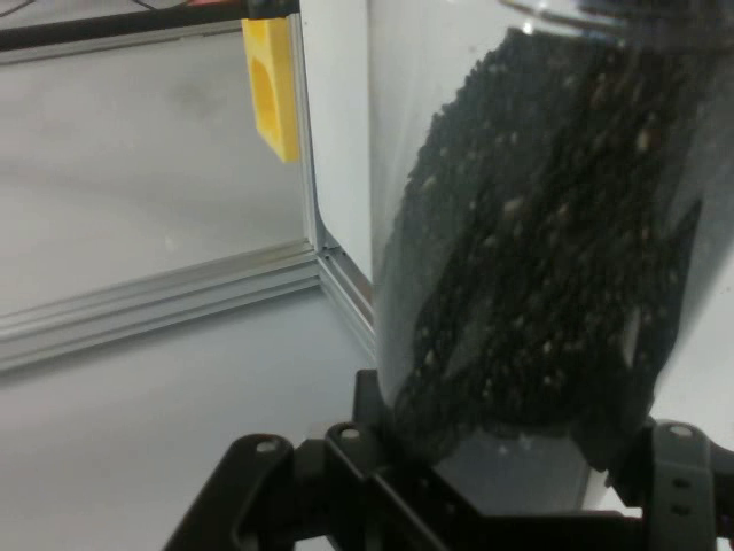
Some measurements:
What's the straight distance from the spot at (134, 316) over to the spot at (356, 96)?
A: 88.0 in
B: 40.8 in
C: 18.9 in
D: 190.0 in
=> C
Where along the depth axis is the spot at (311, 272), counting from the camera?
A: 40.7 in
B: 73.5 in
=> A
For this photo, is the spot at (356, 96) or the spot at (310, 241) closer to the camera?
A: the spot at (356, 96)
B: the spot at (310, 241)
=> A
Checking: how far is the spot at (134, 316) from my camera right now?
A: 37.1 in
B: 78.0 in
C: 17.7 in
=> A
